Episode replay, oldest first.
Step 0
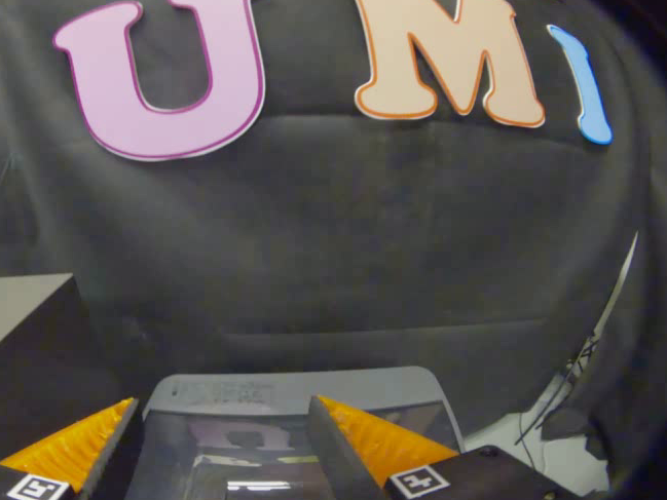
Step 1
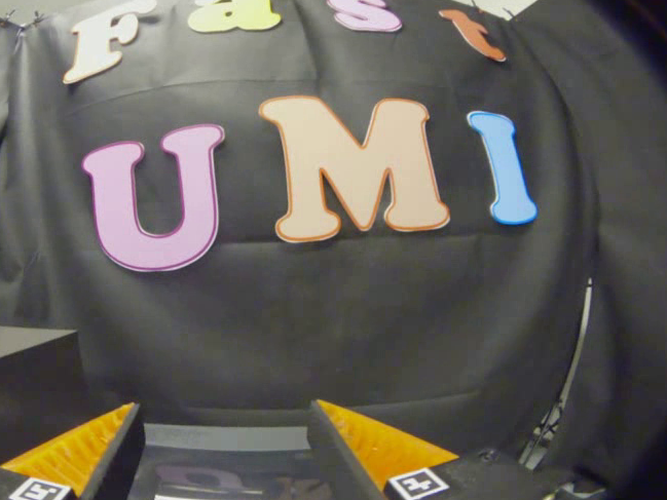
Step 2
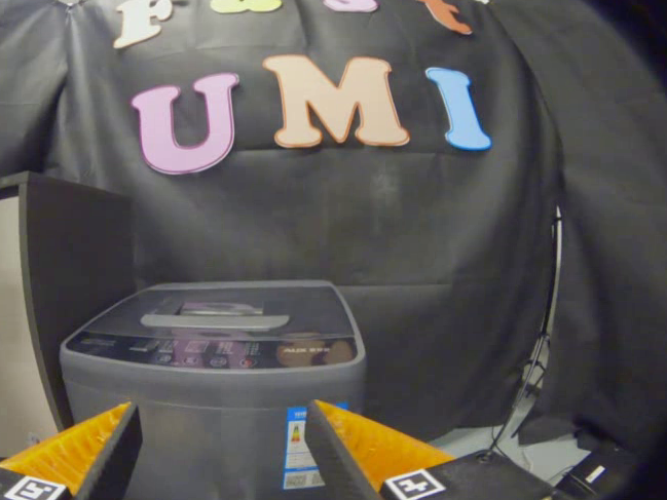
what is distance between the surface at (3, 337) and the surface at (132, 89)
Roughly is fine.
Estimated: 84 centimeters.
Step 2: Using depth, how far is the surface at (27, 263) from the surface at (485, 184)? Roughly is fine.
Looks like 98 centimeters.
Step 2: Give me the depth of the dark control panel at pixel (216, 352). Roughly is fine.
I'd say 31 centimeters.
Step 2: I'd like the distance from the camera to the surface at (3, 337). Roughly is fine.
The camera is 24 centimeters from the surface at (3, 337).
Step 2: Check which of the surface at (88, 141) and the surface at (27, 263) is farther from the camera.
My answer is the surface at (88, 141).
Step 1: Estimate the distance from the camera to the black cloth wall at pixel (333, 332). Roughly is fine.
The black cloth wall at pixel (333, 332) sits about 46 centimeters away.
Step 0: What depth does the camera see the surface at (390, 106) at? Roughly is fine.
Depth: 34 centimeters.
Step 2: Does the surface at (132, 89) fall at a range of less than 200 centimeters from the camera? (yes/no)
yes
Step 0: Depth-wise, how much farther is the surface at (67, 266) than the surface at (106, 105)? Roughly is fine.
The surface at (67, 266) is 7 centimeters farther back.
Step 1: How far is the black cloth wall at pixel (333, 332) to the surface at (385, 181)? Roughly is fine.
Around 25 centimeters, point to point.
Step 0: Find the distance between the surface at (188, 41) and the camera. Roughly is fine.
The depth is 28 centimeters.
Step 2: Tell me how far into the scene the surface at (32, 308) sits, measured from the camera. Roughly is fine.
Close to 25 centimeters.
